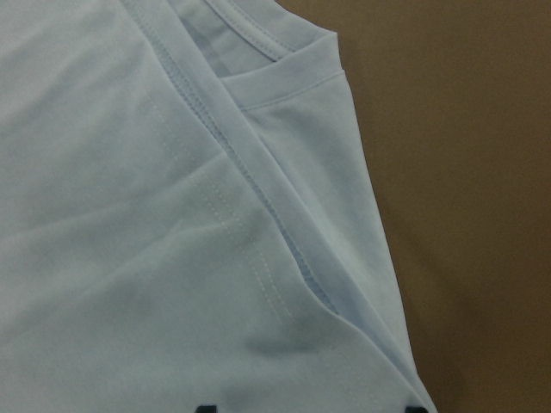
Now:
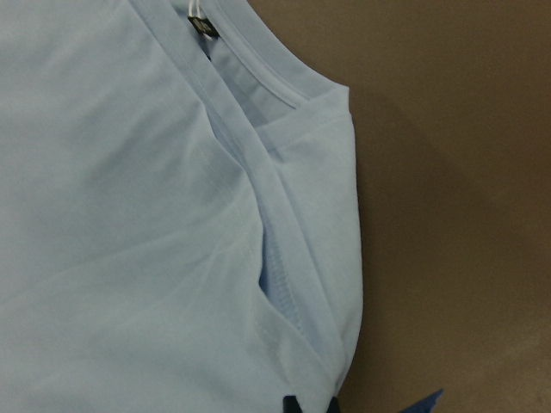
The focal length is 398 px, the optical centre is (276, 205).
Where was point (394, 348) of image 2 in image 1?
out of view
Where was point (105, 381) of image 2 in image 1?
out of view
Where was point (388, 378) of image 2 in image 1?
out of view
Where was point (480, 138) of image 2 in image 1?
out of view
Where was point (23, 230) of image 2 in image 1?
out of view
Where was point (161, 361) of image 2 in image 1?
out of view
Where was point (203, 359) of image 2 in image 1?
out of view
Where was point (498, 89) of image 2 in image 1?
out of view
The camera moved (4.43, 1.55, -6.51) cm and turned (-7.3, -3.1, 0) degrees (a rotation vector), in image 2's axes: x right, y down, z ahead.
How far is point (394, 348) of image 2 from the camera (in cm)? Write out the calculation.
In image 1: out of view, so can't triangulate
Estimated depth: about 22.3 cm
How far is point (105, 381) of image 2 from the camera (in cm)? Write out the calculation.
In image 1: out of view, so can't triangulate
Estimated depth: about 25.1 cm
